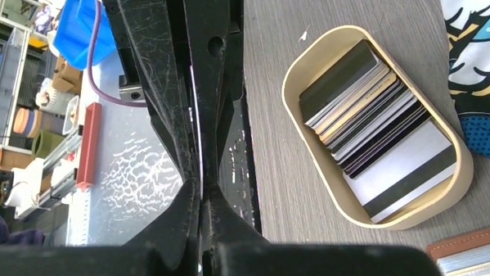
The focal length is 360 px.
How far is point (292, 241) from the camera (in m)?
0.37
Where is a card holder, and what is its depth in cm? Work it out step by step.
Location: (340, 38)
Opposite edges: (299, 56), (434, 215)
Size in the image = sqrt((434 - 299)**2 + (215 - 56)**2) = 209 px
Real size ~ 19.1 cm
Depth = focal length * real size / size in the image = 360 * 19.1 / 209 = 32.9 cm
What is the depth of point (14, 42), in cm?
406.4
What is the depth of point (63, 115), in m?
3.61
